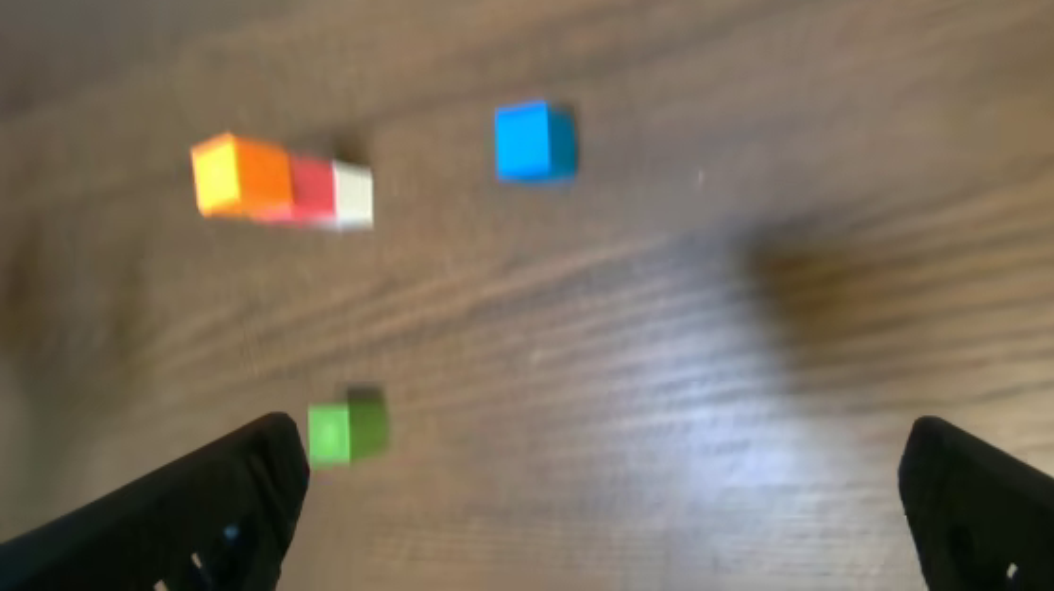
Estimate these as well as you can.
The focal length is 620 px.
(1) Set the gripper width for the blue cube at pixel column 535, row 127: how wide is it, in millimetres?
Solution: 35 millimetres, roughly.
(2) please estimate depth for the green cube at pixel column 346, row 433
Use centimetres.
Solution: Close to 29.6 centimetres.
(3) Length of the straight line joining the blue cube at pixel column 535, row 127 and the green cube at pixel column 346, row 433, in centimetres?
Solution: Best guess: 17.2 centimetres.
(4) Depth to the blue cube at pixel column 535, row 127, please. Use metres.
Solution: Approximately 0.267 metres.
